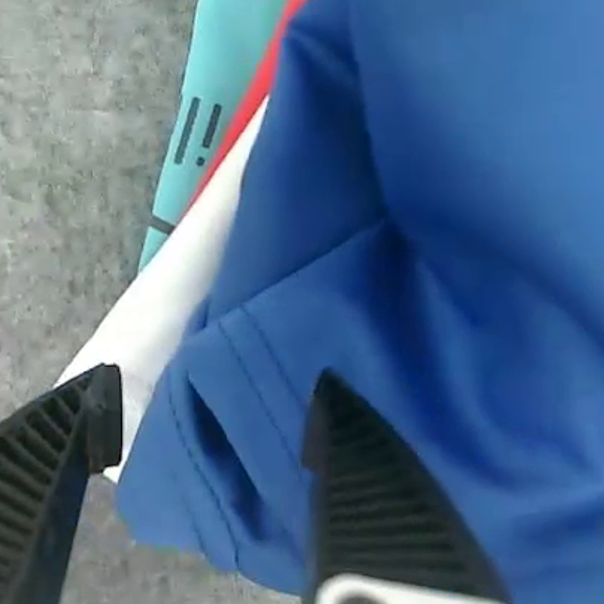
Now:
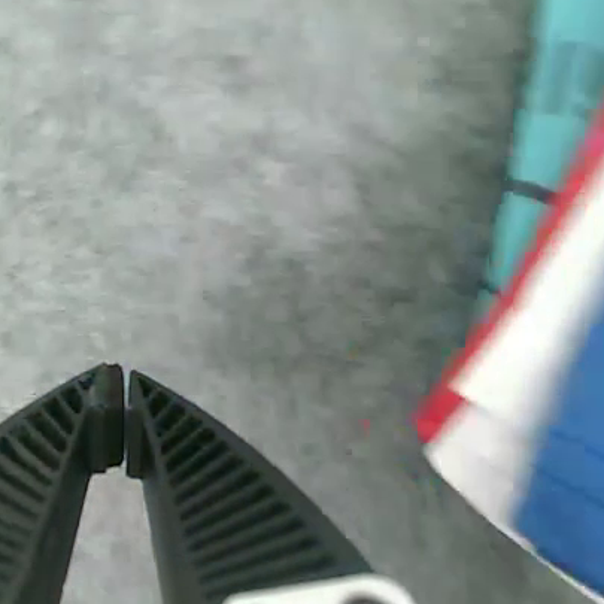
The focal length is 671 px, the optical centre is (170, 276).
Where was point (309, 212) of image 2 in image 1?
[10, 221]
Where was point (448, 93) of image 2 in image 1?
[127, 113]
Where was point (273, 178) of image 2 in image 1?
out of view
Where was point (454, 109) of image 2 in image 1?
[132, 129]
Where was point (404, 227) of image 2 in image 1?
[90, 233]
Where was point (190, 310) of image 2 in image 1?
out of view
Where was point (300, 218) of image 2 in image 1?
[2, 227]
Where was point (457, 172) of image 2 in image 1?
[133, 185]
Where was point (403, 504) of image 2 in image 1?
hidden
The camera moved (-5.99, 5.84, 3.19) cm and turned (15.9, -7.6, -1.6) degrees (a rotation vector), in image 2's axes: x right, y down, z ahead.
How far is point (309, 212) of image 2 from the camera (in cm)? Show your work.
In image 1: (10, 221)
Lens distortion: small
Without the rotation = (10, 221) rotated by (-15.9, 7.6, 1.6) degrees = (100, 405)
Shift in x = 100 - 309 = -209 px
Pixels from centre = 100 - 170 = -70 px
Depth = (focal length * move right - pixels from centre * move ahead) / shift = (671 * (-5.99) - (-70) * 3.19) / (-209) = (-4019.29 - (-223.3)) / (-209) = -3795.99 / (-209) = 18.2 cm
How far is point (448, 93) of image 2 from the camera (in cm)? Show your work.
In image 1: (127, 113)
Lens distortion: small
Without the rotation = (127, 113) rotated by (-15.9, 7.6, 1.6) degrees = (219, 303)
Shift in x = 219 - 448 = -229 px
Pixels from centre = 219 - 170 = 49 px
Depth = (focal length * move right - pixels from centre * move ahead) / shift = (671 * (-5.99) - 49 * 3.19) / (-229) = (-4019.29 - 156.31) / (-229) = -4175.6 / (-229) = 18.2 cm
